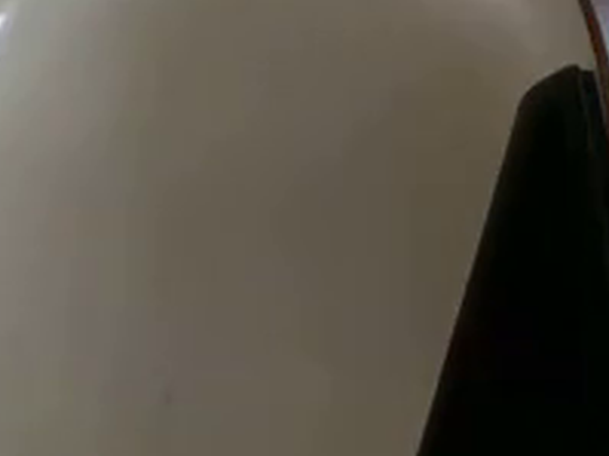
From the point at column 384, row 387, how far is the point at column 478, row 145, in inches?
1.5 inches
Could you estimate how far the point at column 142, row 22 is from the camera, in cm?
16.9 centimetres
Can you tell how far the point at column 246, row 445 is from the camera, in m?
0.158 metres
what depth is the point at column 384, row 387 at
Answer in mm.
151 millimetres
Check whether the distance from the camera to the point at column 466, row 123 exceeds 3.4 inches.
Yes
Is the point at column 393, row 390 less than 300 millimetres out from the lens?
Yes
